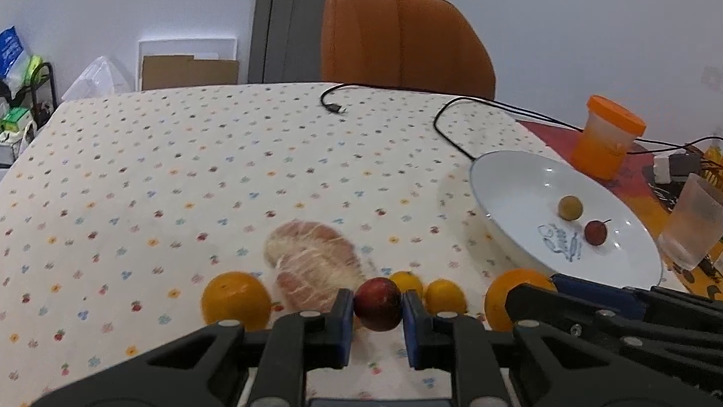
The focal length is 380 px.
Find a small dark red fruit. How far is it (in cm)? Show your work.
Pixel: (377, 299)
Endpoints: (377, 277), (377, 331)
Span in the image = 331 - 277 = 54 px
True span: about 2.1 cm
Distance = focal length * true span / span in the image = 380 * 2.1 / 54 = 14.8 cm
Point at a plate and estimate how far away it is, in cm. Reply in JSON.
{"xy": [518, 188], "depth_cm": 36.6}
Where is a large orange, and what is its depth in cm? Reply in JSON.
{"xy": [235, 294], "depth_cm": 17.4}
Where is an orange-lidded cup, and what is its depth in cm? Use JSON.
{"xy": [613, 127], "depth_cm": 45.3}
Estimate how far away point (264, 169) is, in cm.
32.3
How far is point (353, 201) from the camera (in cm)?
31.2
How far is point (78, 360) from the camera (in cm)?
14.3
